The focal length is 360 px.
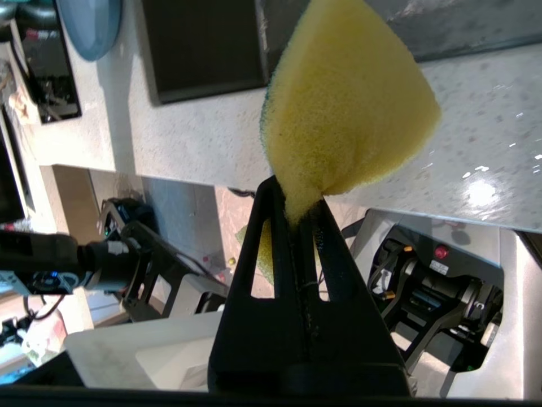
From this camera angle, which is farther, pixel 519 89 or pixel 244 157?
pixel 244 157

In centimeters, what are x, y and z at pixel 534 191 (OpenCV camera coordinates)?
(14.9, -0.7, 21.2)

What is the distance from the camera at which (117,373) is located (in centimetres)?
30.1

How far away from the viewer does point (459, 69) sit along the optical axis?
0.732ft

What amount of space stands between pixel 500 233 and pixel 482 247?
0.054m

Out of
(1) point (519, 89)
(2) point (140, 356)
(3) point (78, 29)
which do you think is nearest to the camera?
(1) point (519, 89)

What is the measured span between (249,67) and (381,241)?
646 millimetres

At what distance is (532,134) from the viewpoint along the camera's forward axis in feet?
0.675

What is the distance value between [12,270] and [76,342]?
248 mm

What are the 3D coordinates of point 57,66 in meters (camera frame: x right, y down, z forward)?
(-0.442, -0.284, 0.730)

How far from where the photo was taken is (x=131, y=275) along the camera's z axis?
25.03 inches

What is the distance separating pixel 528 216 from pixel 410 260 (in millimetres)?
846

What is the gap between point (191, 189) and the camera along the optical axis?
216.5 centimetres

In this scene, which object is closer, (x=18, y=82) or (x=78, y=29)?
(x=78, y=29)

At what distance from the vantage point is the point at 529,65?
0.199 meters

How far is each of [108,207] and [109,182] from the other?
59.5 centimetres

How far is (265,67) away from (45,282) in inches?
19.14

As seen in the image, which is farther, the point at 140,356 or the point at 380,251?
the point at 380,251

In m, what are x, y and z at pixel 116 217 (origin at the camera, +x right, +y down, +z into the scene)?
(-1.077, 0.098, 2.479)

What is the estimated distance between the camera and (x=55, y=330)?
1.473 m

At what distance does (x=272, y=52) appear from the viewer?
0.600 m

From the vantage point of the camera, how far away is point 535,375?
834 millimetres

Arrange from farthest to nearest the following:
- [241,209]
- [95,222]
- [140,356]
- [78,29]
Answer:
1. [95,222]
2. [241,209]
3. [78,29]
4. [140,356]
